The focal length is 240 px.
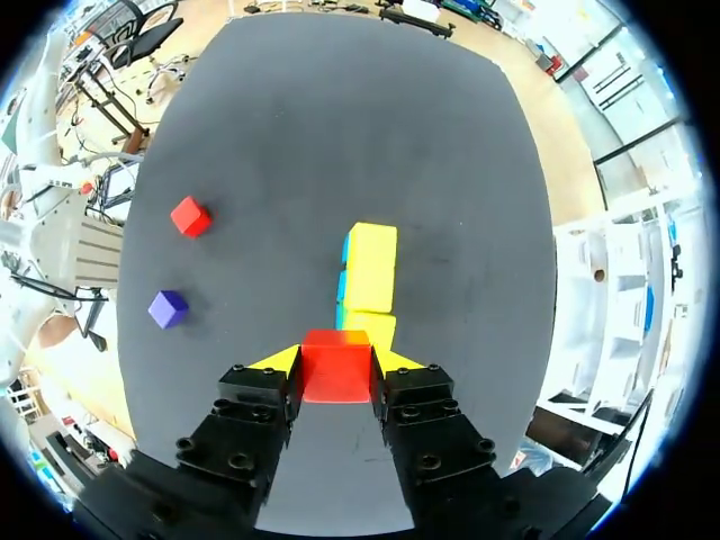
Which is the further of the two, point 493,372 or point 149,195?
point 493,372

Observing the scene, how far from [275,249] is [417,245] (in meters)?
0.157

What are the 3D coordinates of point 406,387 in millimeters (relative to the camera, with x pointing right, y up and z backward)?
(20, -41, -69)

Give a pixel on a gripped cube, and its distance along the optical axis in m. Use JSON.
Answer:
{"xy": [336, 365], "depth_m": 0.097}

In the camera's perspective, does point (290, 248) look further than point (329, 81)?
No

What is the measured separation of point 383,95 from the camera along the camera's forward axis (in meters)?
0.280

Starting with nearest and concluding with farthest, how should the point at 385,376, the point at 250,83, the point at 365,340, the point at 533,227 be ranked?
the point at 385,376
the point at 365,340
the point at 250,83
the point at 533,227

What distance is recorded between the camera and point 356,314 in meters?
0.157

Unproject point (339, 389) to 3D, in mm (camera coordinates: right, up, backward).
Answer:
(-3, -58, -98)

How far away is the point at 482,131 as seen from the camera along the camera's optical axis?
29.7cm

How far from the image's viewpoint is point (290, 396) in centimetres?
7.7

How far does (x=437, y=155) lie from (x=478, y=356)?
0.886 feet

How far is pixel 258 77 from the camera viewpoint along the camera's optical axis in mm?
260

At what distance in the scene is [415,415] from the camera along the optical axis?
0.200 feet

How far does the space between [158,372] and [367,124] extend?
418 mm

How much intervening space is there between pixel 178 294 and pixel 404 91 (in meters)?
0.412

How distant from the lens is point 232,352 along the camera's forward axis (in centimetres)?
22.3

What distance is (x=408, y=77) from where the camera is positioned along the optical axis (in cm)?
29.1
